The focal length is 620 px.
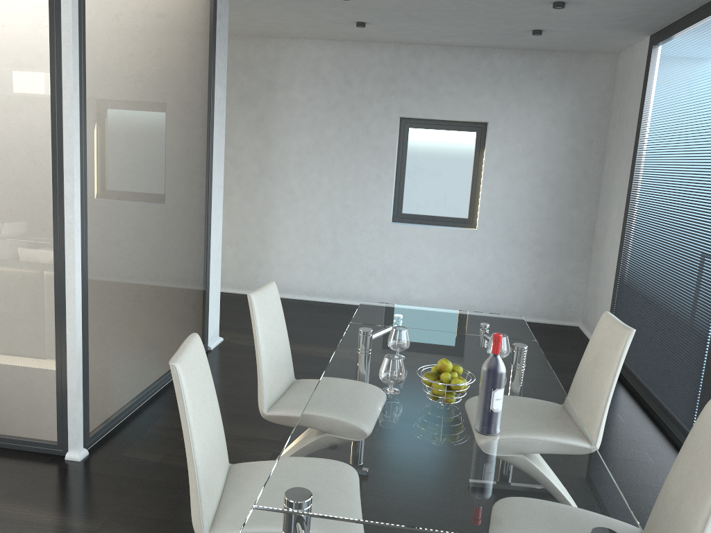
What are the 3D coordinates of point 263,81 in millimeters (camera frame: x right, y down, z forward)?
(-951, -1912, 6362)

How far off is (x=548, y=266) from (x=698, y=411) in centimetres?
287

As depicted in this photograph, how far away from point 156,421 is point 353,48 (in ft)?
13.9

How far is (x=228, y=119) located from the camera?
6.48 metres

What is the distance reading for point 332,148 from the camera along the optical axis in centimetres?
639

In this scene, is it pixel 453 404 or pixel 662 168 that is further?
pixel 662 168

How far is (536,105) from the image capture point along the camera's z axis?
6.06 meters

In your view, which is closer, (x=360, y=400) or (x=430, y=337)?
(x=360, y=400)

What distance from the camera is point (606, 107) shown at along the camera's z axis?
598cm

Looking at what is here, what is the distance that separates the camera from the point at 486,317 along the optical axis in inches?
136

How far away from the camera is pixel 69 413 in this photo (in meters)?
3.04

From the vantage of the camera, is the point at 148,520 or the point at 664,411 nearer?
the point at 148,520

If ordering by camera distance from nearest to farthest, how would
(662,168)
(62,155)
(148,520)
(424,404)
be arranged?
1. (424,404)
2. (148,520)
3. (62,155)
4. (662,168)

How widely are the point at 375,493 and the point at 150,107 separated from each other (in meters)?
2.74

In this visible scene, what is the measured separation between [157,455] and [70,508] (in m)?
0.55

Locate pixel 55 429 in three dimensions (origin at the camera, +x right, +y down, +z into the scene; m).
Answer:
(-1.50, 0.82, 3.07)

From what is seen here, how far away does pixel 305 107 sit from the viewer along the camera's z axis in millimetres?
6354

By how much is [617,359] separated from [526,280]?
12.9 feet

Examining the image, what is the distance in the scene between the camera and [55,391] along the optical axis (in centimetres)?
304

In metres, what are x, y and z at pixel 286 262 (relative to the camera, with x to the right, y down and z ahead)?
(-0.75, -0.04, 6.66)

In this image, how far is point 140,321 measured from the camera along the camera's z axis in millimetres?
3644

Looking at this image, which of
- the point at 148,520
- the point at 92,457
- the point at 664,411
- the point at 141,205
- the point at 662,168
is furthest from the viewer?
the point at 662,168

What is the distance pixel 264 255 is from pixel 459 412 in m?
4.79
